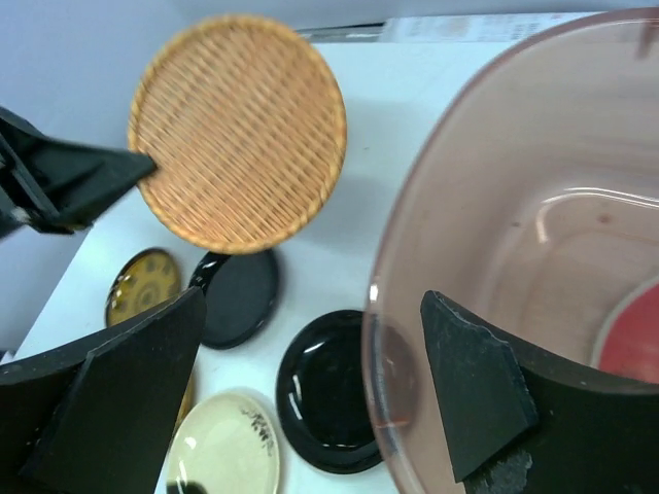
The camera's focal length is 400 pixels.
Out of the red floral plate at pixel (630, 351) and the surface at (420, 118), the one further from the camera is the surface at (420, 118).
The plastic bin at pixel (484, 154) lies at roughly 30.9 cm from the camera.
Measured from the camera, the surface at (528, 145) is 34.1 cm away.
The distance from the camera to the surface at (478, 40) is 49.0 cm.
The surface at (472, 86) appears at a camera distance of 26.9 cm.
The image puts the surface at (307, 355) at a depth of 42.3 cm.
